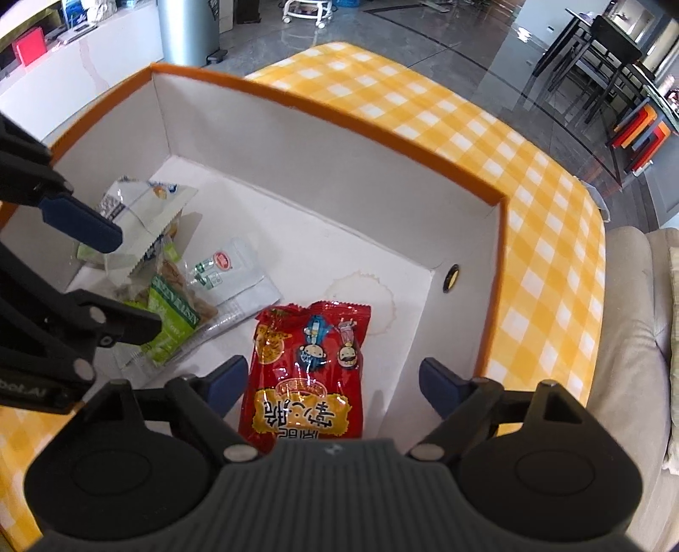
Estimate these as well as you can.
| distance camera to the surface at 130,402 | 2.7 in. |
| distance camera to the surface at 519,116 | 51.5 in. |
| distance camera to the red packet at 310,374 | 7.8 in. |
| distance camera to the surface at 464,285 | 7.6 in. |
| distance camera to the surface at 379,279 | 10.3 in. |
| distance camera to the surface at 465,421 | 2.6 in. |
